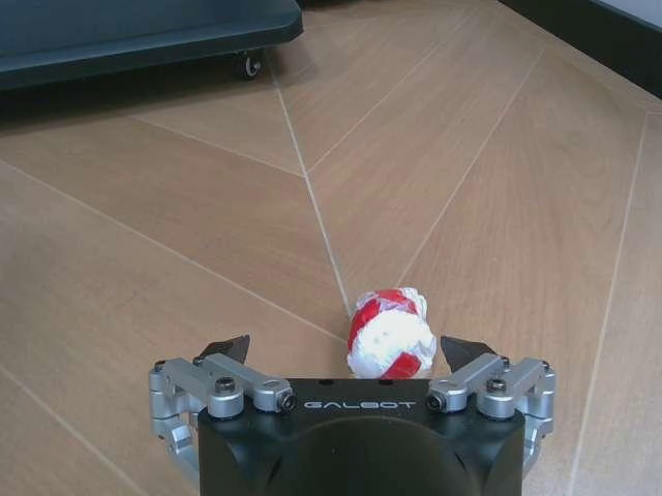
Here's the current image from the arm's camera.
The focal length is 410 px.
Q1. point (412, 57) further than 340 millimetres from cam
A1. yes

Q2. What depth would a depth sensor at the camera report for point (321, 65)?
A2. Maybe 588 millimetres.

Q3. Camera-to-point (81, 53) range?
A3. The depth is 449 millimetres.

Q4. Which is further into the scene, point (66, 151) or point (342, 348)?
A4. That would be point (66, 151).

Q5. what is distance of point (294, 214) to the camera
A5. 379 millimetres, roughly.

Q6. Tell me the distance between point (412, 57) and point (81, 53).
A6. About 429 millimetres.

